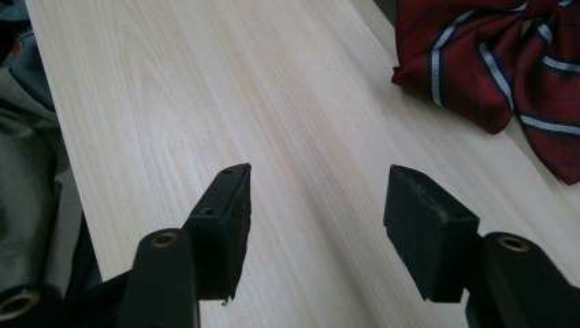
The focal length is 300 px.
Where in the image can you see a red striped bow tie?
(505, 62)

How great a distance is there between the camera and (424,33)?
0.149 meters

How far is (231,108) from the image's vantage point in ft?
0.623

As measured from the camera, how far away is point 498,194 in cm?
15.7

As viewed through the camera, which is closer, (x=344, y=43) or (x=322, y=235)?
(x=322, y=235)

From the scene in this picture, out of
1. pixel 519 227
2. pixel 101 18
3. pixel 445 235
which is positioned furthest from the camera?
pixel 101 18

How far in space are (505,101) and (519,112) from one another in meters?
0.011

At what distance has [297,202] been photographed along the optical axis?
0.171 m

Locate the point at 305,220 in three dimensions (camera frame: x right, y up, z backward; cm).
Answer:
(1.0, -3.2, -16.8)

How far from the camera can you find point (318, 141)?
177 millimetres

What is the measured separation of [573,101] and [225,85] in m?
0.197

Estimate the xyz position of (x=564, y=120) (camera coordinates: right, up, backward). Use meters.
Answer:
(0.141, 0.023, -0.151)

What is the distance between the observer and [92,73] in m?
0.212

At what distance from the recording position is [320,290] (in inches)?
6.23

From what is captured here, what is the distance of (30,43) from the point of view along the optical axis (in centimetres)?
28.9

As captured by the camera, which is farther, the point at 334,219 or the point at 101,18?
the point at 101,18

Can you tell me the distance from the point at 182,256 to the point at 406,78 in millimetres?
142

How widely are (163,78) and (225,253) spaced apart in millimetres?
169
